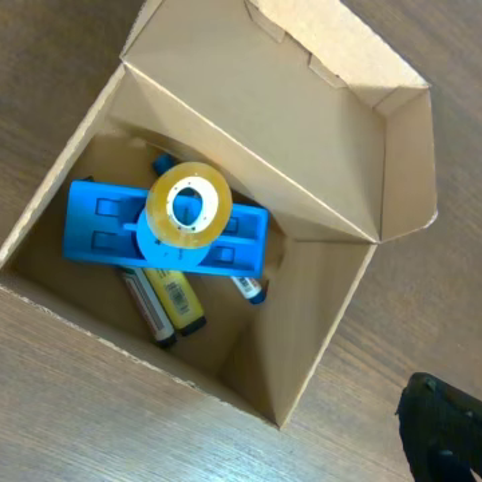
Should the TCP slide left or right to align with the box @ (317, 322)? right
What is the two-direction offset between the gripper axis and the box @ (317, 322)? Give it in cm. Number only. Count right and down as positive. 8.2, 9.9
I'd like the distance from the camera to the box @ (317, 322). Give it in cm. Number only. 28.2
